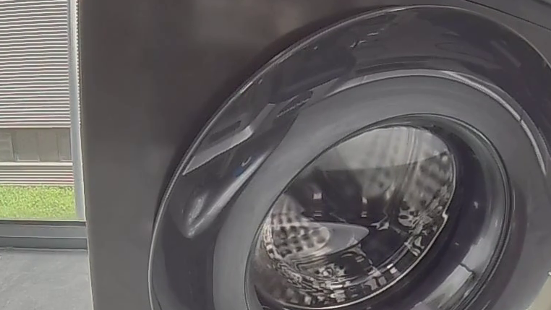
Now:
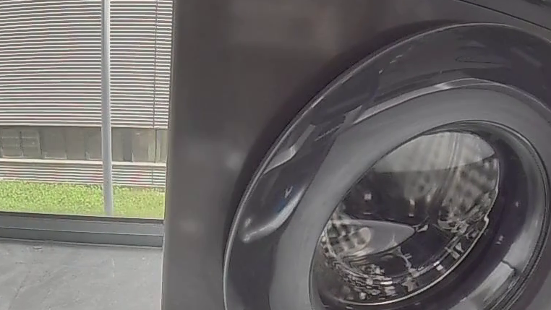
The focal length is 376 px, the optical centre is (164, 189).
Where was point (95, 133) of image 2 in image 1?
[66, 134]
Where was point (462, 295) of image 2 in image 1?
[417, 299]
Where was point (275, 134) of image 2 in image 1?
[197, 130]
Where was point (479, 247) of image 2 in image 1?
[434, 250]
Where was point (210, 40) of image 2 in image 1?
[124, 34]
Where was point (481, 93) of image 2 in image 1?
[428, 83]
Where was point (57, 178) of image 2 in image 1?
[20, 183]
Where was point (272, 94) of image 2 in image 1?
[194, 89]
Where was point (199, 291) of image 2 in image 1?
[133, 298]
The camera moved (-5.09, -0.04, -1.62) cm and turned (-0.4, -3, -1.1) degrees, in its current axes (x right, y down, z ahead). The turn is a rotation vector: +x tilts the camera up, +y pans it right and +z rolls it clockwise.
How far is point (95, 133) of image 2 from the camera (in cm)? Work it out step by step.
Same point in image 1: (66, 134)
Lens distortion: small
Corrected for the turn = (66, 134) rotated by (0.4, 3, 1.1) degrees = (88, 130)
Disparity in x = 88 - 95 = -7 px, too small to triangulate
Depth by eye ≈ 113.6 cm
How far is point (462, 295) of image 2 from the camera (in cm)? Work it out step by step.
Same point in image 1: (417, 299)
Lens distortion: too large to triangulate
Depth by eye ≈ 41.8 cm
